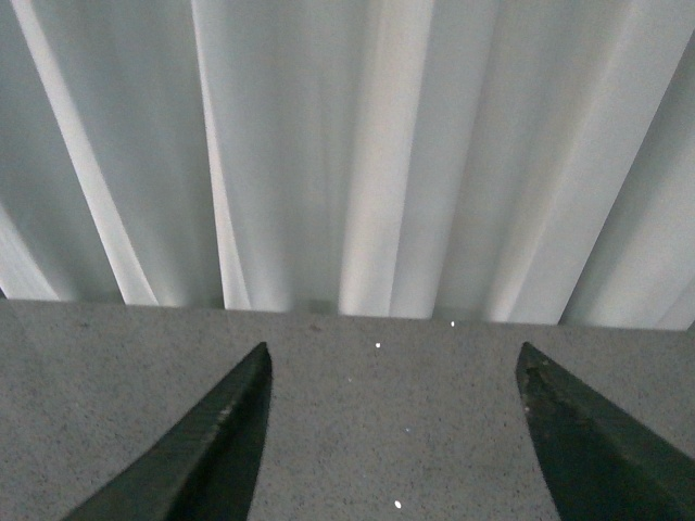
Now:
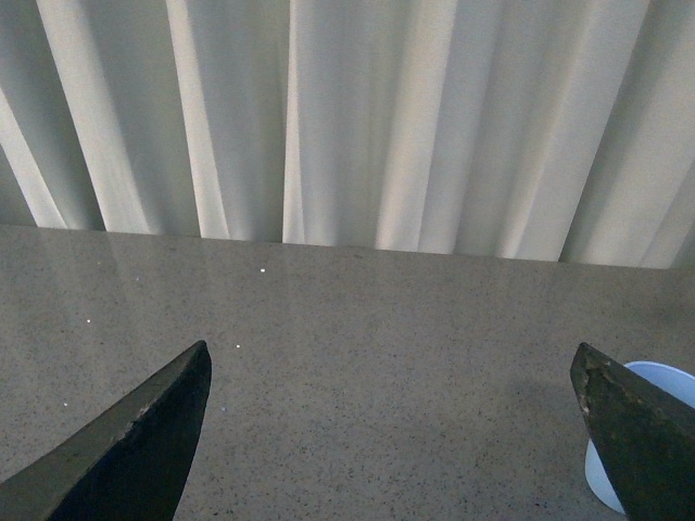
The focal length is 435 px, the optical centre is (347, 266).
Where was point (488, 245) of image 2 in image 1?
[474, 310]
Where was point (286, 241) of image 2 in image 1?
[228, 309]
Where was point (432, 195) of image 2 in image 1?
[405, 258]
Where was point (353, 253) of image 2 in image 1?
[310, 322]
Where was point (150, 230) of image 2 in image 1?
[58, 298]
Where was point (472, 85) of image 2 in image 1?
[454, 129]
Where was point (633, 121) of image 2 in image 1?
[660, 168]
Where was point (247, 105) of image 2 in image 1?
[160, 152]
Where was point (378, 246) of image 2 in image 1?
[341, 313]
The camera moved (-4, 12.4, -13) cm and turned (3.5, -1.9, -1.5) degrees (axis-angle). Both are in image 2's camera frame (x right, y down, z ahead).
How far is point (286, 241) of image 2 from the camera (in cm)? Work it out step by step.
In image 1: (228, 309)
Lens distortion: small
Without the rotation = (228, 309) rotated by (-3.5, 1.9, 1.5) degrees = (241, 333)
Disparity in y = 333 - 241 = 92 px
Pixels from centre = 333 - 266 = 67 px
Depth = (focal length * move down - pixels from centre * move ahead) / disparity = (435 * 12.4 - 67 * (-13)) / 92 = (5394 - (-871)) / 92 = 6265 / 92 = 68.1 cm
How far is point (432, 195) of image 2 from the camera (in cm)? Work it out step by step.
In image 1: (405, 258)
Lens distortion: small
Without the rotation = (405, 258) rotated by (-3.5, 1.9, 1.5) degrees = (420, 286)
Disparity in y = 286 - 195 = 91 px
Pixels from centre = 286 - 266 = 20 px
Depth = (focal length * move down - pixels from centre * move ahead) / disparity = (435 * 12.4 - 20 * (-13)) / 91 = (5394 - (-260)) / 91 = 5654 / 91 = 62.1 cm
